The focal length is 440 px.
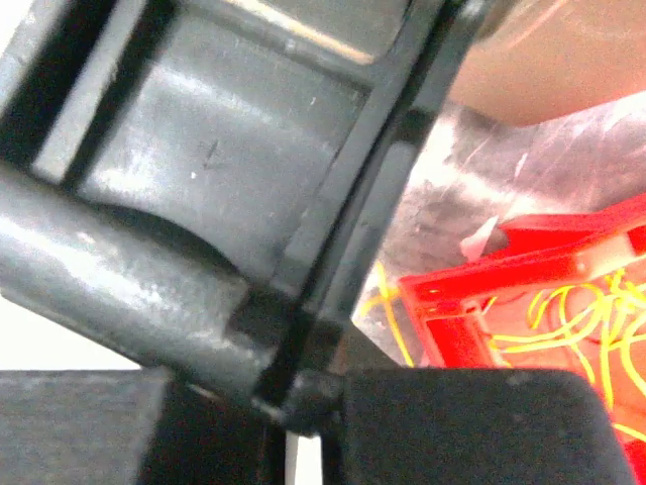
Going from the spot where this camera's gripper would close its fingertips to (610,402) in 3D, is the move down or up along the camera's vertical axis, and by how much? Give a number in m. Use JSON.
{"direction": "down", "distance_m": 0.050}

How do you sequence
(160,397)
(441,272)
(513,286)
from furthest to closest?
(441,272) → (513,286) → (160,397)

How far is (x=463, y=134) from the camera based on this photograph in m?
0.182

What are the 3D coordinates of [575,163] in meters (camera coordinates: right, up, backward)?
(0.106, 0.033, -0.181)

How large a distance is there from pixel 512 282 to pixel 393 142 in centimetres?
8.7

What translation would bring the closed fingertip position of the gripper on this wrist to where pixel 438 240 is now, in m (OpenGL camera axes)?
(0.053, 0.019, -0.035)

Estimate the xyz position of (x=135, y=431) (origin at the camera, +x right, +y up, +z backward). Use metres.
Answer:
(-0.013, -0.013, -0.030)

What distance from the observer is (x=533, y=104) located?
0.467 ft

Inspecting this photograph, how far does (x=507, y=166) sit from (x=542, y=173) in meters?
0.015

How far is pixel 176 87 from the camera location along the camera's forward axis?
5.6cm

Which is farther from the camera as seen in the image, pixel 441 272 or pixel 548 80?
pixel 441 272

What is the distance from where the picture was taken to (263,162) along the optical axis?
5.6 cm

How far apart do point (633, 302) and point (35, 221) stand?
204mm

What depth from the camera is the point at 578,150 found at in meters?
0.181

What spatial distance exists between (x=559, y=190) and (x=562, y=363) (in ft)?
0.239

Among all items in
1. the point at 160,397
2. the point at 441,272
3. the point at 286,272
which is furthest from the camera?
the point at 441,272

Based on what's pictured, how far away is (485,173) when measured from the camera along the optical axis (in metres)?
0.182

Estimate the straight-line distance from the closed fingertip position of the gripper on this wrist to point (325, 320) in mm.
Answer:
99

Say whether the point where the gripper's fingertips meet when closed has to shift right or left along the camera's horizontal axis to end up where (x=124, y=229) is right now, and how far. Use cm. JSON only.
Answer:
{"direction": "left", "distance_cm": 1.8}

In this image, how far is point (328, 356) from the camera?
5.0cm

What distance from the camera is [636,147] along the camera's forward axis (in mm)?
181

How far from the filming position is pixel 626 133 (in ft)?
0.591

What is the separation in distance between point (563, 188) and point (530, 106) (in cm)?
5.4

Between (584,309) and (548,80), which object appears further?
(584,309)

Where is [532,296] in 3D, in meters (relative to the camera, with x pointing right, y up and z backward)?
(0.088, -0.023, -0.181)

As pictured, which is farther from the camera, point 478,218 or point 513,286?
point 478,218

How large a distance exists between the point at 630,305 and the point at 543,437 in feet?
0.603
